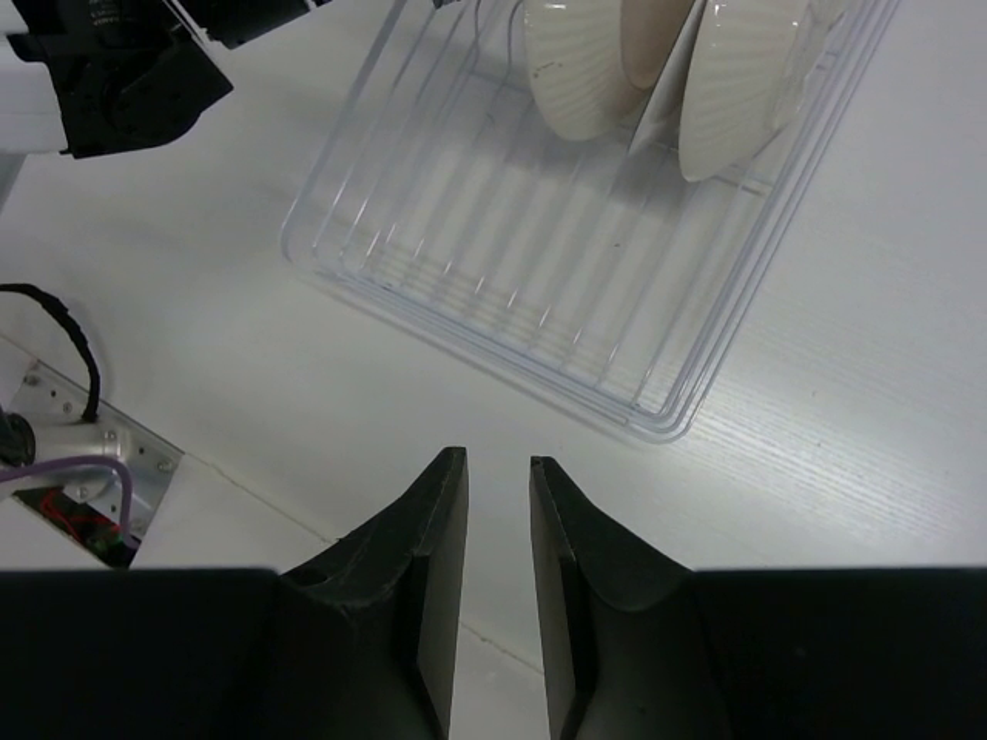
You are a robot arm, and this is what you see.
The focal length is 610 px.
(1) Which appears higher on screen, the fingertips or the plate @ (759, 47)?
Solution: The plate @ (759, 47) is higher in the frame.
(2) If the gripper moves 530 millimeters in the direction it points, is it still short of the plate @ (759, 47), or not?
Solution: No
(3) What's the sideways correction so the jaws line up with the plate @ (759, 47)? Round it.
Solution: Something like 5 inches right.
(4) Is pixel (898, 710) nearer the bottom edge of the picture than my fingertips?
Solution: Yes.
